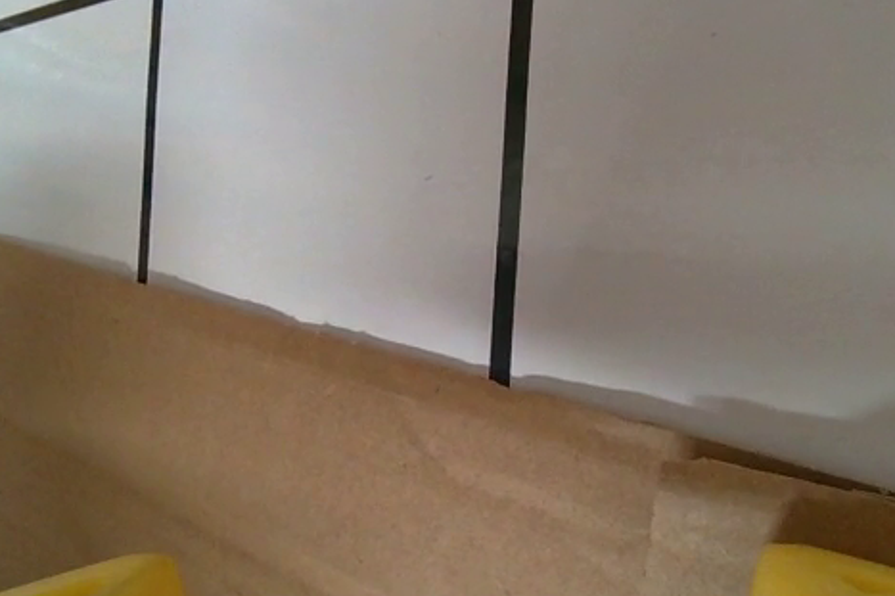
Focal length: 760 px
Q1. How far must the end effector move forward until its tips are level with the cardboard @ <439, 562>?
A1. 1.1 inches.

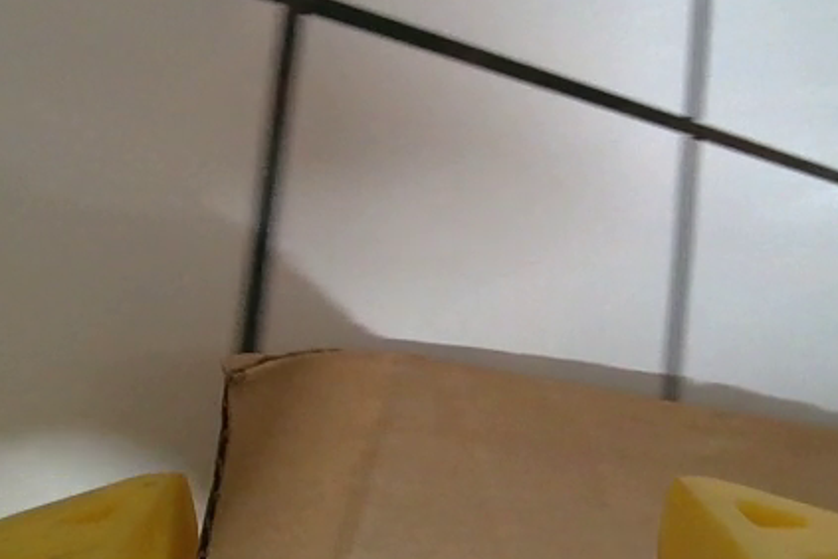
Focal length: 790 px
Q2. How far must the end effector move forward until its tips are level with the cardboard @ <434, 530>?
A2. 1.3 inches.

